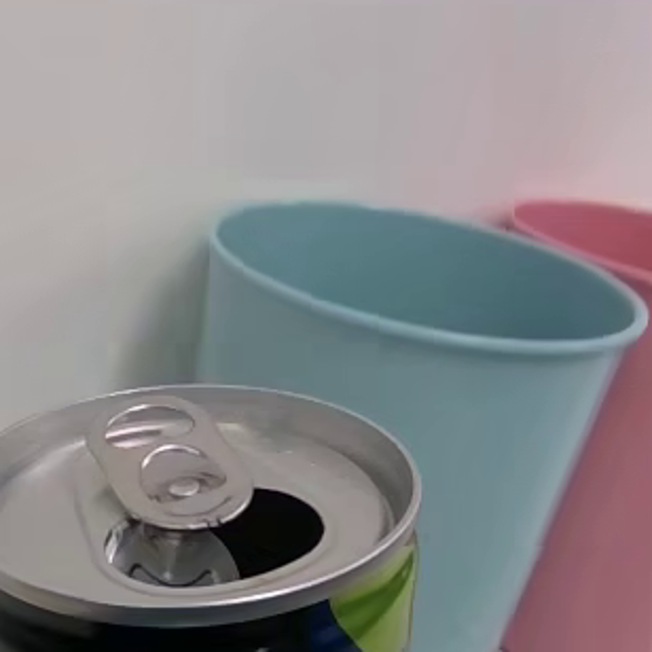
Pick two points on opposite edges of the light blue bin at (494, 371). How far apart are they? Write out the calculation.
Real size ≈ 14.5 cm
Opposite edges: (201, 332), (557, 497)
Size in pixels = √((557 − 201)² + (497 − 332)²) = 392 px
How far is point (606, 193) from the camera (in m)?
0.482
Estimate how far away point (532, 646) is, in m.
0.426
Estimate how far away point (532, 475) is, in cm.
28.6
